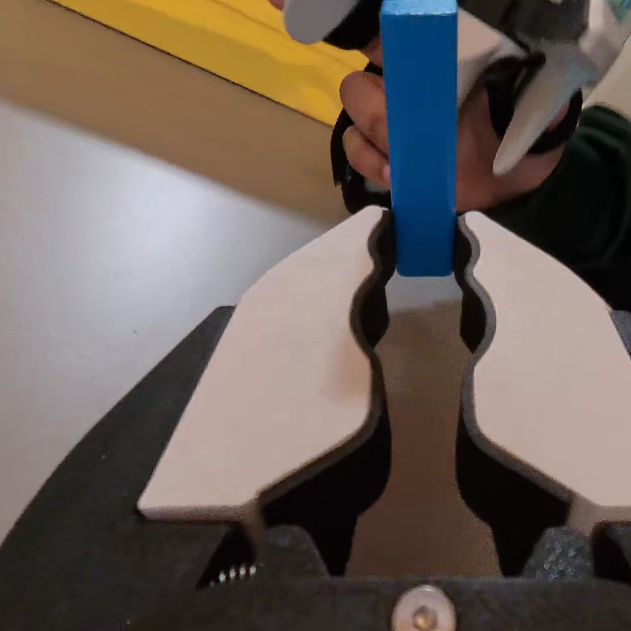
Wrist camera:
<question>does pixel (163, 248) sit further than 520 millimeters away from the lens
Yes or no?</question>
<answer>No.</answer>
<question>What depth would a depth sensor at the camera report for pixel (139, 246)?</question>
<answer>251 millimeters.</answer>
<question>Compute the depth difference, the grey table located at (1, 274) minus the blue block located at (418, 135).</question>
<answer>112 millimeters.</answer>
